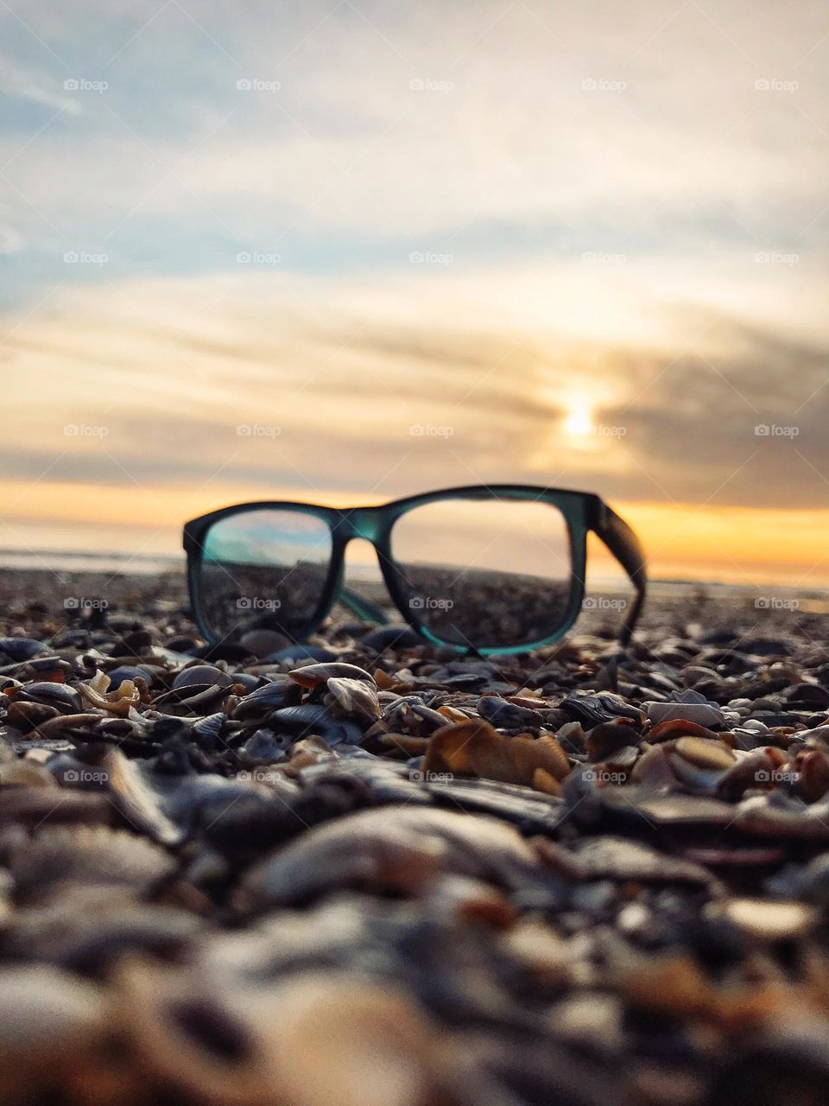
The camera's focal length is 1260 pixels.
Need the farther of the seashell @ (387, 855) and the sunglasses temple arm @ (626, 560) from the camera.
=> The sunglasses temple arm.
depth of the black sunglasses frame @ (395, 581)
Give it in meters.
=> About 0.444 m.
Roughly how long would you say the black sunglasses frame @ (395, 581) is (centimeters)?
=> About 16.0 cm.
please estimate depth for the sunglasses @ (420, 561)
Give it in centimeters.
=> About 44.6 cm.
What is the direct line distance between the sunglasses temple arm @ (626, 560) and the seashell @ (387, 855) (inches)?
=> About 9.7 in.
